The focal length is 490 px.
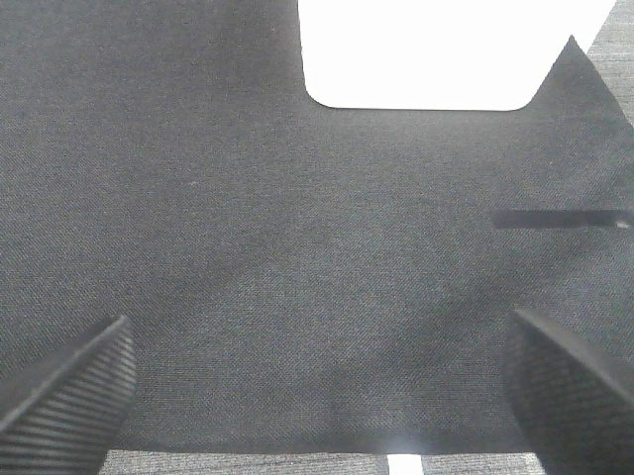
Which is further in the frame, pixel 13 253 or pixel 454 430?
pixel 13 253

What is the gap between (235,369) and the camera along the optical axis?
1.063ft

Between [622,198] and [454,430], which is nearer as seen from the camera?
[454,430]

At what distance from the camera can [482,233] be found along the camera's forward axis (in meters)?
0.382

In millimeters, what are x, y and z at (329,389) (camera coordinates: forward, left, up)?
(318, -8, -108)

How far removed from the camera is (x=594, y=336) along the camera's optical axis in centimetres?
33.8

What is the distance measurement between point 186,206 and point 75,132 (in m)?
0.133

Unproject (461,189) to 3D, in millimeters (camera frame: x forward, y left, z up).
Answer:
(405, -117, 25)

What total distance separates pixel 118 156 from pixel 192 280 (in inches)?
5.50

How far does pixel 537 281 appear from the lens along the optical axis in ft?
1.180

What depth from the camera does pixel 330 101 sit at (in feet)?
1.469

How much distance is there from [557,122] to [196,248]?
0.332 meters

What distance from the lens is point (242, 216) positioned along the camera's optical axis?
38.9 centimetres

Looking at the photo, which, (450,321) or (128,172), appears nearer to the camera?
(450,321)

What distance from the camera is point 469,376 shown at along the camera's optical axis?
32.2 centimetres

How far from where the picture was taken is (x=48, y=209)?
39.1 cm

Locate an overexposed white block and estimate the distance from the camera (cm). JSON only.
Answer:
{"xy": [446, 54], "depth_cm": 39.5}

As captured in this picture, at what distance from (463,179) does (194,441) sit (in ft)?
0.915
